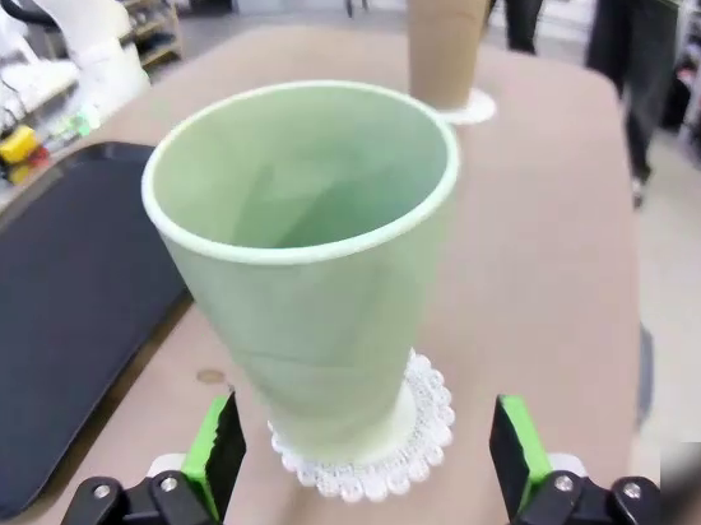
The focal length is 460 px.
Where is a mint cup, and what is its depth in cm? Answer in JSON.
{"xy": [303, 263], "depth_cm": 9.6}
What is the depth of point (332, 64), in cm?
56.4
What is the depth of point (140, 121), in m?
0.484
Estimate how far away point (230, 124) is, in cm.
14.8
